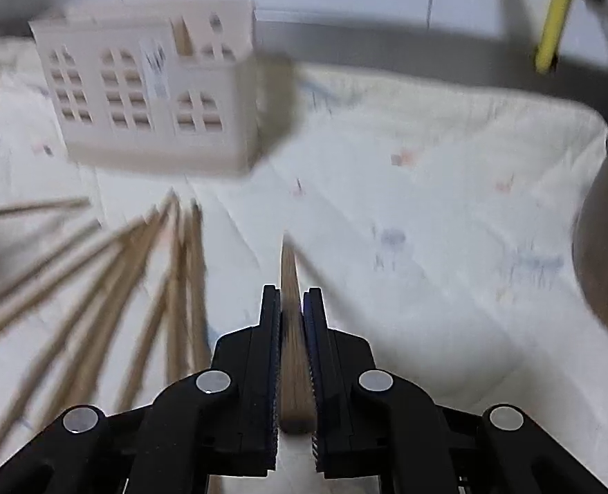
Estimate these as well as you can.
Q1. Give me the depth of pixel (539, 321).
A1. 25.4cm

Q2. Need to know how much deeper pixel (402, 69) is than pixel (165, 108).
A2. 6.2cm

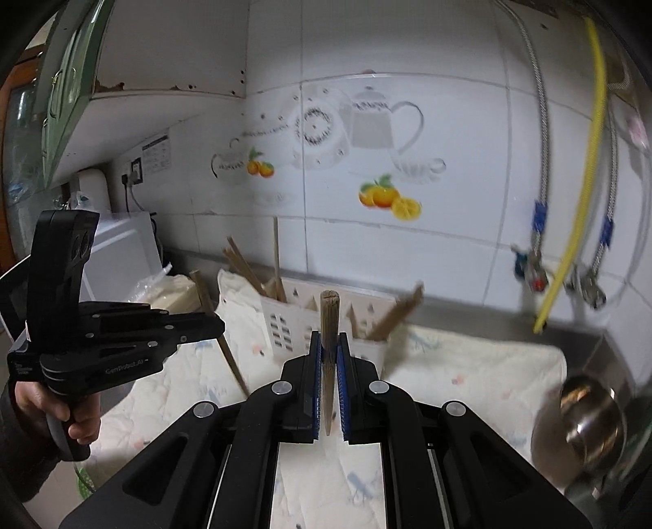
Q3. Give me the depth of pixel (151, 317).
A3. 16.6cm

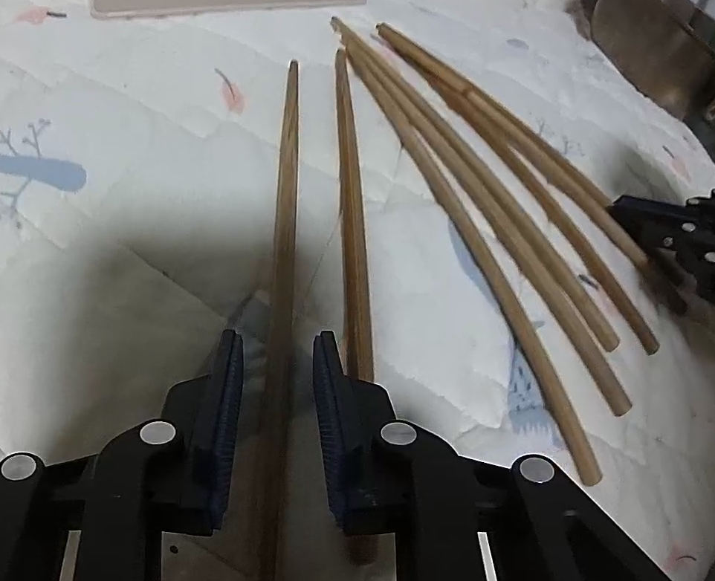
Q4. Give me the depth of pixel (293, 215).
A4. 16.4cm

